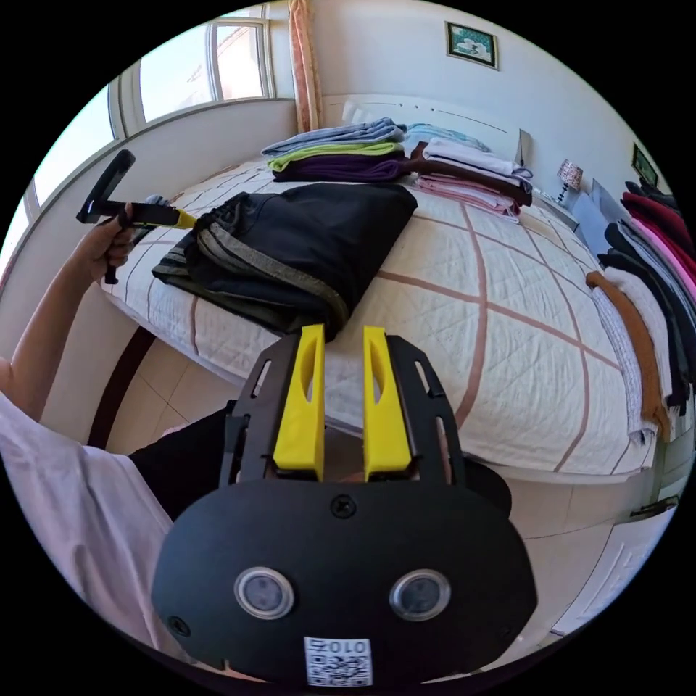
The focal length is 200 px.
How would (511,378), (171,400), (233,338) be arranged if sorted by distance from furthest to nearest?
(171,400), (233,338), (511,378)

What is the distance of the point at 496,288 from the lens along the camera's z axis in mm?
246

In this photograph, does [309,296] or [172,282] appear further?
[172,282]

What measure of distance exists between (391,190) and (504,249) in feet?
0.822

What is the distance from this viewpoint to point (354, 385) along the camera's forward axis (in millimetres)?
224

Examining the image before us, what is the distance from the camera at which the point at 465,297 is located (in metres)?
0.238

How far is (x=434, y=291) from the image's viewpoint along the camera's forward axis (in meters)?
0.243

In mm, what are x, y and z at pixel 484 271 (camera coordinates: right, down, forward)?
(217, -133, 262)

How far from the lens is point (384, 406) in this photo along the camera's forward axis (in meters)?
0.077

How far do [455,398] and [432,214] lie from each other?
1.264 ft

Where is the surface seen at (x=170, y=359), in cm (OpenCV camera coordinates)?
(-107.1, 2.4, 95.4)

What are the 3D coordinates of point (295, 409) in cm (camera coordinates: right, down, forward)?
(-2.0, 2.1, 7.5)

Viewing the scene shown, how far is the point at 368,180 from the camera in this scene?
460mm

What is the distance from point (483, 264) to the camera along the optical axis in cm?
27.0

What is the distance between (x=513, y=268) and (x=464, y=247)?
10.1 cm

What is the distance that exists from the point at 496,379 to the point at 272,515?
0.245 metres

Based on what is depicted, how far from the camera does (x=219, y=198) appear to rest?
0.509 m

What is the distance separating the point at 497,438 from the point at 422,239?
0.316m

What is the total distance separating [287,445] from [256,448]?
0.45 inches

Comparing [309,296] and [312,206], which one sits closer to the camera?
[309,296]

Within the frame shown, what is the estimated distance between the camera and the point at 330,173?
0.467 meters

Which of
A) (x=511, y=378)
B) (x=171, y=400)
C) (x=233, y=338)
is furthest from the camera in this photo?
(x=171, y=400)
